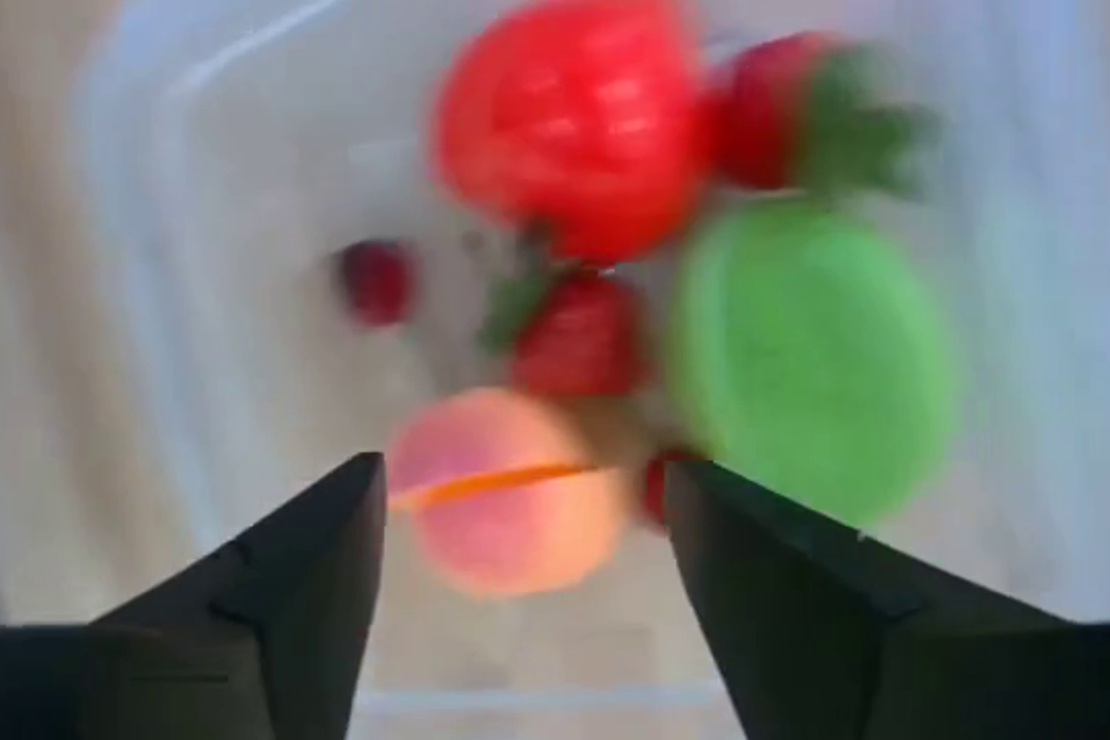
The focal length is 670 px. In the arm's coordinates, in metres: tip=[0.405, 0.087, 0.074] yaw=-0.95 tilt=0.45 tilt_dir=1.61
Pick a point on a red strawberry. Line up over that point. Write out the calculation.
Red strawberry: at (576, 358)
Going straight down, the gripper lands at: (610, 419)
Gap right in the image ≈ -0.007 m
Gap up in the image ≈ 0.015 m
Image right, in the arm's axes = (cos(yaw), sin(yaw)) = (cos(-0.95), sin(-0.95)) = (0.582, -0.813)
Image up, in the arm's axes = (-sin(yaw), cos(yaw)) = (0.813, 0.582)
Move = gap right × image right + gap up × image up = -0.007 × (0.582, -0.813) + 0.015 × (0.813, 0.582) = (0.008, 0.014) m
New position = tip + move = (0.405, 0.087) + (0.008, 0.014) = (0.413, 0.101) m
Distance to move = √(0.008² + 0.014²) = 0.016 m
Lined up already (within 0.02 m)? 0.016 < 0.02, so yes
